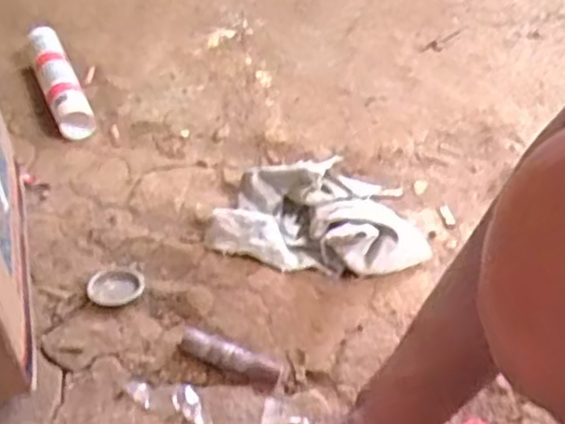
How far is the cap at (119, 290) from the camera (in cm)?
70.7
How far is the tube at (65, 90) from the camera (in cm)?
96.4
